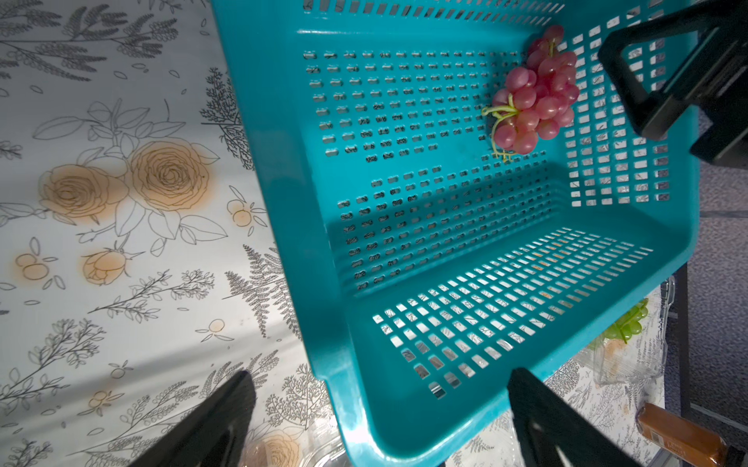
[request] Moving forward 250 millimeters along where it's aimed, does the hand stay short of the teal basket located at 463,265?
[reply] No
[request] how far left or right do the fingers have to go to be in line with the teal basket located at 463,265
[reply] Right 80 millimeters
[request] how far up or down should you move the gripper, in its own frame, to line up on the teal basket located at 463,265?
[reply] Down 48 millimeters
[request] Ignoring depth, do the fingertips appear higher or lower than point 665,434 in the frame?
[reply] Higher
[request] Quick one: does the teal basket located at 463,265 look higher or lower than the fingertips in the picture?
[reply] Higher
